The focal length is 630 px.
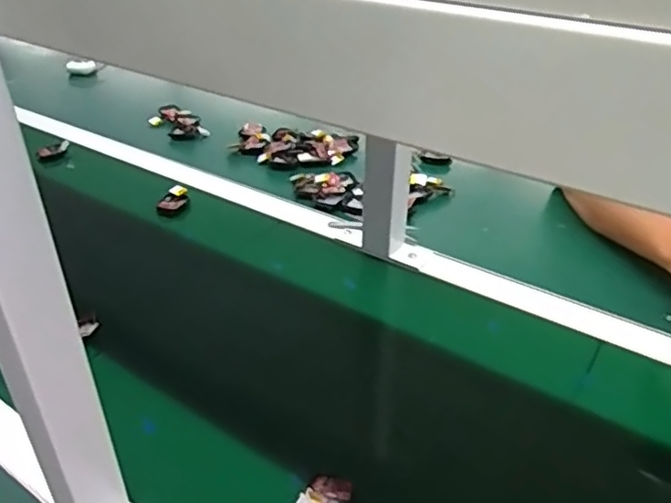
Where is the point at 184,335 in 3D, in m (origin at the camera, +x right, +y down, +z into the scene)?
(-0.181, 0.101, 0.749)

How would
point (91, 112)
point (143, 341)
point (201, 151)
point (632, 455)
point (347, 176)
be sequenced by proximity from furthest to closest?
point (91, 112), point (201, 151), point (347, 176), point (143, 341), point (632, 455)

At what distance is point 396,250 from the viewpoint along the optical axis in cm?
76.2

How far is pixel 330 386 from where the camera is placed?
30.39 inches

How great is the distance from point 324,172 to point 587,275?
37.6 cm

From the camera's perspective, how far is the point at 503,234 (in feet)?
2.65

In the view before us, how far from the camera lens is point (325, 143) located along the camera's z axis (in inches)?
38.90

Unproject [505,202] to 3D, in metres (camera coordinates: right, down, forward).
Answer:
(0.229, -0.067, 0.872)

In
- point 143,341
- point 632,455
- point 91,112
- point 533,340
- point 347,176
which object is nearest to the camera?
point 632,455

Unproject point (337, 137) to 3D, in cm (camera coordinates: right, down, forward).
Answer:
(0.2, -18.2, 100.4)

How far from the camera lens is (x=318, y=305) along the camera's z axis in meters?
0.76

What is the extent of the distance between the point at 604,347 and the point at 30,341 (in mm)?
522

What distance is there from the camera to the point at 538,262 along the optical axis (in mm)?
764

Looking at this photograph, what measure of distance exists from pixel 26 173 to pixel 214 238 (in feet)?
1.75

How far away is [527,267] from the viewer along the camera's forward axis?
758mm

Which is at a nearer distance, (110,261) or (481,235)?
(110,261)

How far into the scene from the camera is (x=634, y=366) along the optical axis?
613 mm

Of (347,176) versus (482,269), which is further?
(347,176)

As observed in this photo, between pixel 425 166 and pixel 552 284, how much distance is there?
0.31 meters

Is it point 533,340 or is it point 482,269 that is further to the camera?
point 482,269

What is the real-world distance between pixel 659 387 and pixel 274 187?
0.57 m

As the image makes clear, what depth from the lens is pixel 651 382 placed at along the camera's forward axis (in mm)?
599

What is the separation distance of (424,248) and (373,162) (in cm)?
13.8
